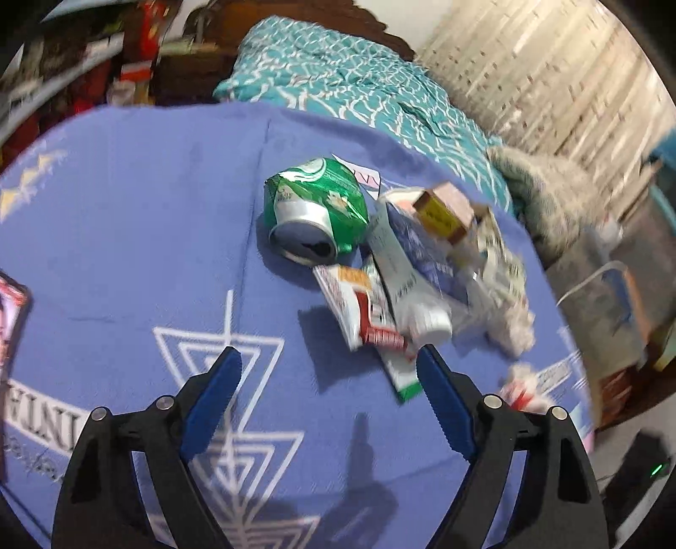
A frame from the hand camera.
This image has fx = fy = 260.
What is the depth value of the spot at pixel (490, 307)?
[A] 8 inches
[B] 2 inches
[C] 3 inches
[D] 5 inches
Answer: [A]
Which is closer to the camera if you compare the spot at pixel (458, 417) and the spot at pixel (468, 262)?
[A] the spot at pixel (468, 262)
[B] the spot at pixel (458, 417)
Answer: [B]
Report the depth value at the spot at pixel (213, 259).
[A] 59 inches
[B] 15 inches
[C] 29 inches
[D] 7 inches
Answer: [D]
